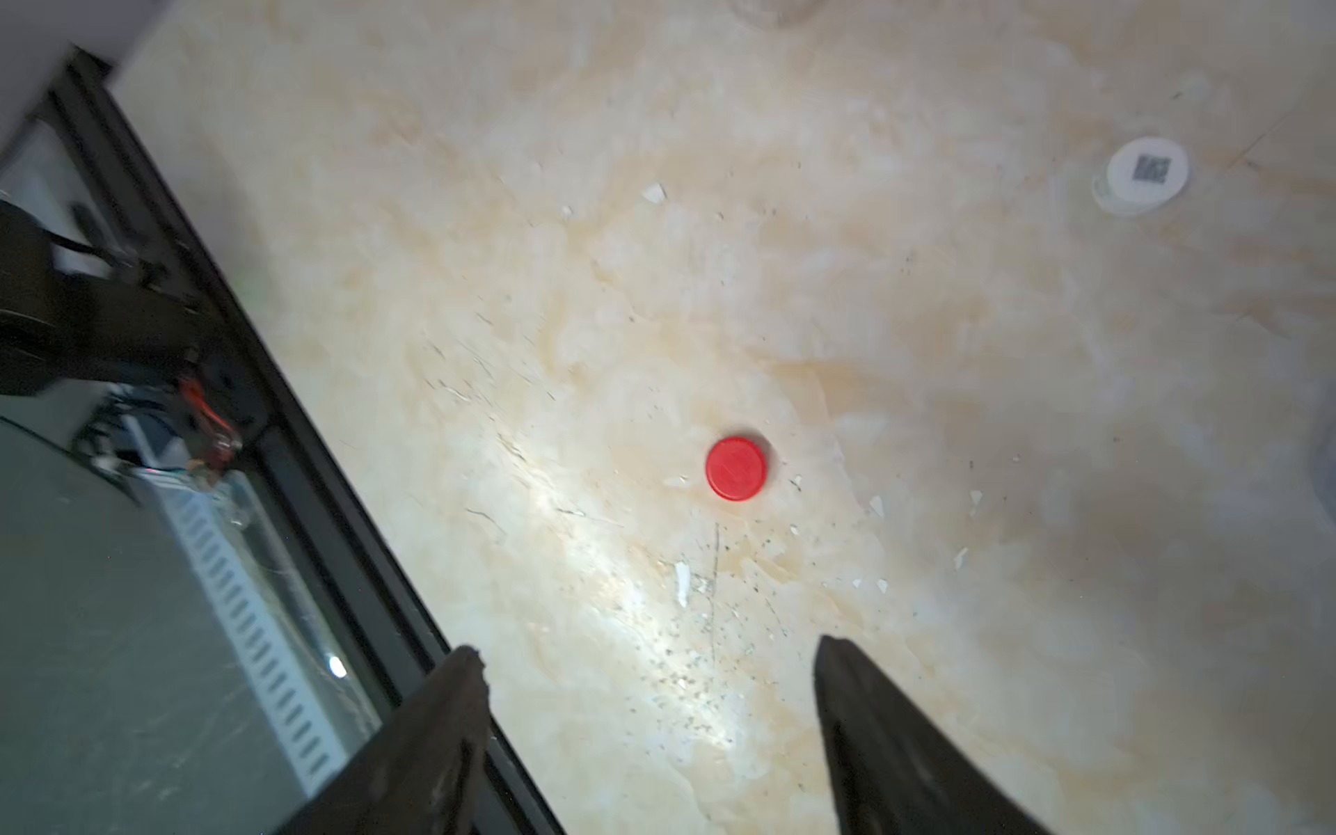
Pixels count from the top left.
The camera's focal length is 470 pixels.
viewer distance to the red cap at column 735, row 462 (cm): 23
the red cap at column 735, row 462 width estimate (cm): 3
